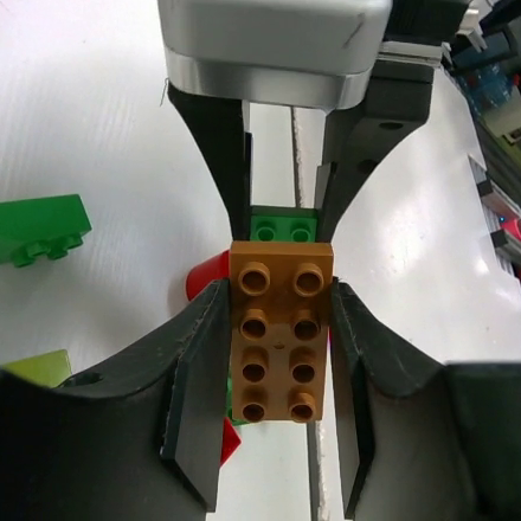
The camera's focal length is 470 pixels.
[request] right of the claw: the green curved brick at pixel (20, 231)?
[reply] nope
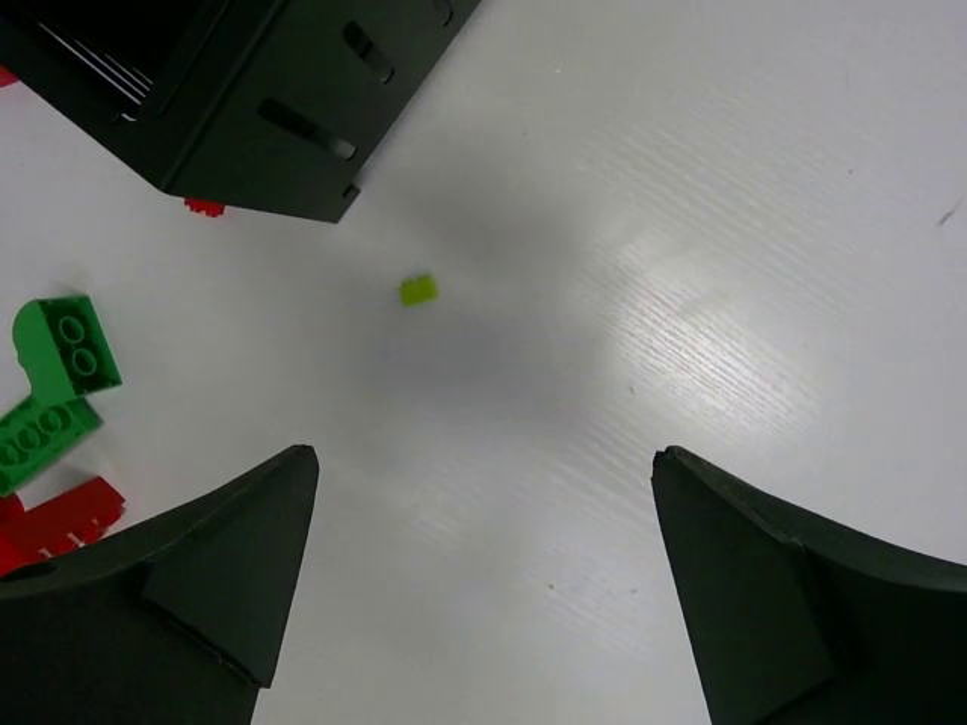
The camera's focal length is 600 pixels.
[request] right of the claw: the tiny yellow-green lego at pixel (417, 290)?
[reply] nope
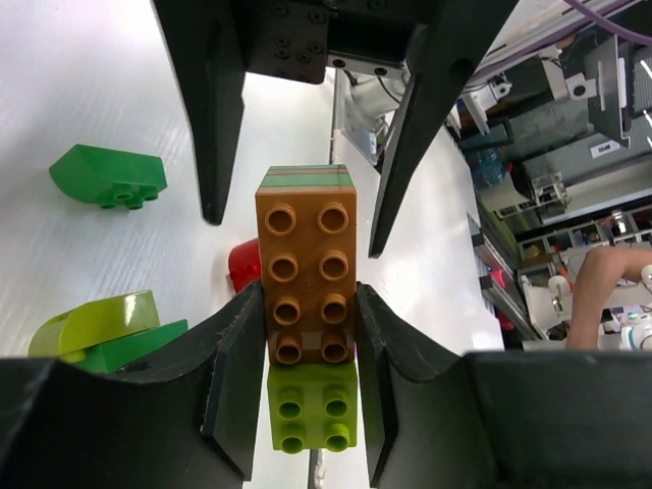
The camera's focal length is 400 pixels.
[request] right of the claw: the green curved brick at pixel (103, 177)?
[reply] nope
